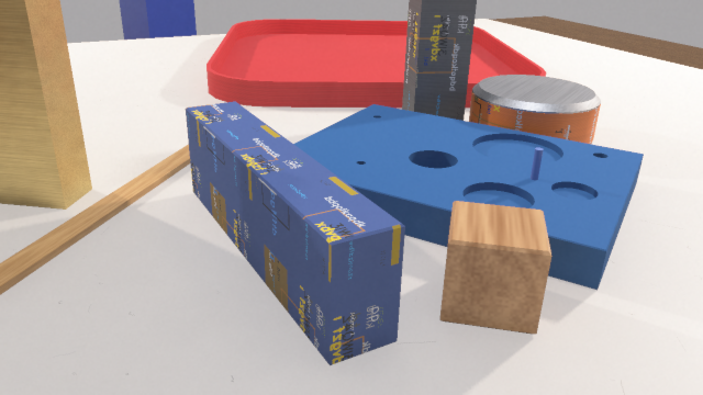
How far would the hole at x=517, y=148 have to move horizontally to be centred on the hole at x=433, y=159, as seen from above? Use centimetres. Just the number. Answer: 5.5
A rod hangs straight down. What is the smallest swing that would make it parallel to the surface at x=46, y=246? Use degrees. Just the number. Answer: 89
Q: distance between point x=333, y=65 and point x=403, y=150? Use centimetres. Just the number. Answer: 28.5
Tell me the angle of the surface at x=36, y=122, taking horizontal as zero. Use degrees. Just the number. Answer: 90
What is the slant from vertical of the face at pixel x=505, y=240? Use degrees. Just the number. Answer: 89
